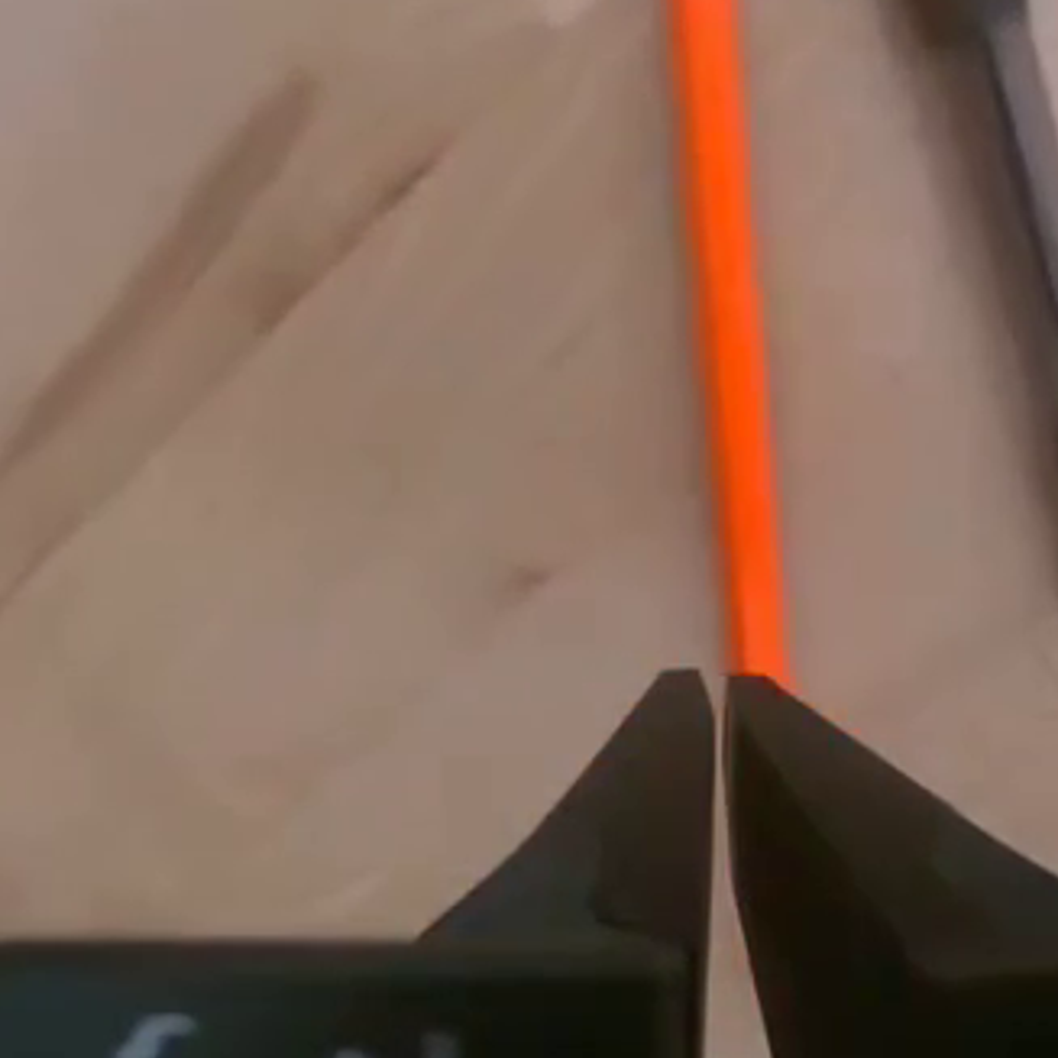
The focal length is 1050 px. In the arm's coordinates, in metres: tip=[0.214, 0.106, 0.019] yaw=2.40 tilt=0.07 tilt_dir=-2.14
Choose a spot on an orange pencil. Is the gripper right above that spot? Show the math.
Orange pencil: at (716, 334)
Spot straight below the gripper: (665, 590)
Offset right in the picture ≈ 0.005 m
Offset up in the picture ≈ 0.037 m
Picture right, in the arm's axes = (cos(yaw), sin(yaw)) = (cos(2.40), sin(2.40)) = (-0.737, 0.675)
Picture up, in the arm's axes = (-sin(yaw), cos(yaw)) = (-0.675, -0.737)
Move = offset right × picture right + offset up × picture up = 0.005 × (-0.737, 0.675) + 0.037 × (-0.675, -0.737) = (-0.029, -0.024) m
New position = tip + move = (0.214, 0.106) + (-0.029, -0.024) = (0.185, 0.082) m
Length of the move = √((-0.029)² + (-0.024)²) = 0.038 m
Lined up (within 0.02 m)? 0.038 ≥ 0.02, so no
